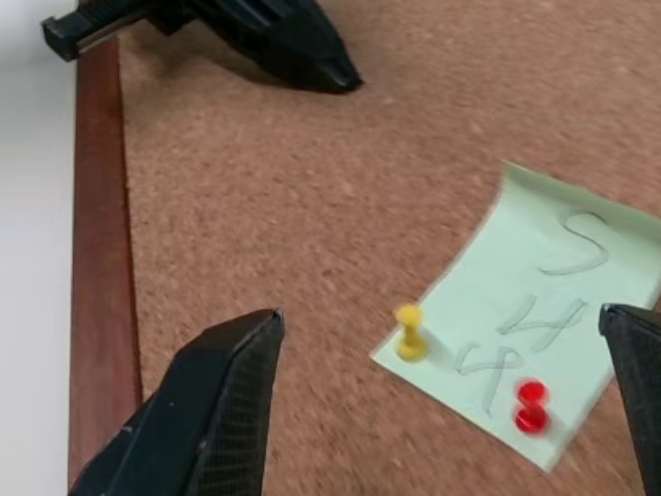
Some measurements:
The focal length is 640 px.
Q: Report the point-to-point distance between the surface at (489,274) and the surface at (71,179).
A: Approximately 6.1 in.
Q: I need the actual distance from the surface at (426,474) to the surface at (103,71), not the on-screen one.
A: Straight line: 8.5 in.
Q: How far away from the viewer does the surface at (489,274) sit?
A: About 6.6 in.
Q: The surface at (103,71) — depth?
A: That's 10.7 in.
